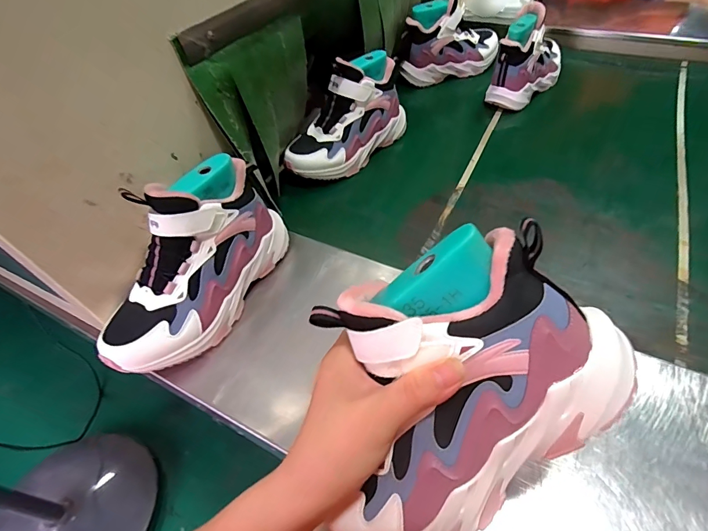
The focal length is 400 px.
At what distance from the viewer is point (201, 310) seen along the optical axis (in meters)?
0.44

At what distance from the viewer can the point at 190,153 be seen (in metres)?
0.47

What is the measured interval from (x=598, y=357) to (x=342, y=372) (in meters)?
0.15

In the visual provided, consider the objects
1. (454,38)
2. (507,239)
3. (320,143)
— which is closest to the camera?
(507,239)

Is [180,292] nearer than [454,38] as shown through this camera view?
Yes

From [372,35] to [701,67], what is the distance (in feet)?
2.24

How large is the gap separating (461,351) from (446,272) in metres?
0.05

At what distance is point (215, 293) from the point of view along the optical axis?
1.469ft

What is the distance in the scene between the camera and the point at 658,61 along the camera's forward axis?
31.26 inches

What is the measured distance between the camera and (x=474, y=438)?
0.756ft

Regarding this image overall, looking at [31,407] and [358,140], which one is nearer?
[358,140]

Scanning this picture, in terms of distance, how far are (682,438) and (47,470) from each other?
54.11 inches

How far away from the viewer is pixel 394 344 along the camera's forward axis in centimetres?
22.9

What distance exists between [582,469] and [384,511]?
185 mm

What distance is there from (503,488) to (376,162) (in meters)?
0.56

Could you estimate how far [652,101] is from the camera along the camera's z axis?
0.71 metres

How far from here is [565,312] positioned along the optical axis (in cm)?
22.2

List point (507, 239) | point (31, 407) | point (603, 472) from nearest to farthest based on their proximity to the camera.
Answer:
1. point (507, 239)
2. point (603, 472)
3. point (31, 407)

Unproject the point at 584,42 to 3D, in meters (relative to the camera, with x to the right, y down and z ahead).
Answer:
(0.518, -0.500, 0.849)

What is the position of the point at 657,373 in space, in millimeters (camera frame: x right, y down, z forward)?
(285, 102, 349)

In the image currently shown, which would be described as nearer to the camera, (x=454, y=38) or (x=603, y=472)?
(x=603, y=472)

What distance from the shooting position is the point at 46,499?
1071mm

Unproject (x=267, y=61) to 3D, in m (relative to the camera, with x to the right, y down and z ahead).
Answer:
(-0.107, -0.257, 0.519)
